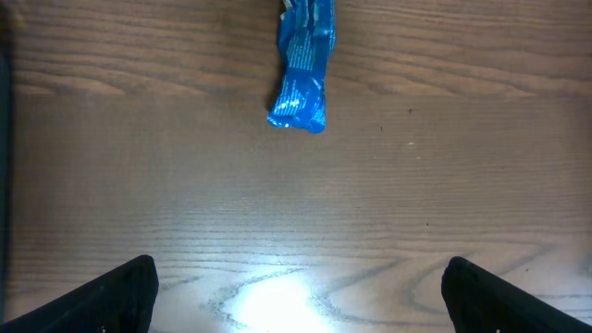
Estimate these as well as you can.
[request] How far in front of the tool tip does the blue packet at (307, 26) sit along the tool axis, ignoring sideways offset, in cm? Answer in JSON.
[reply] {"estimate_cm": 23.8}
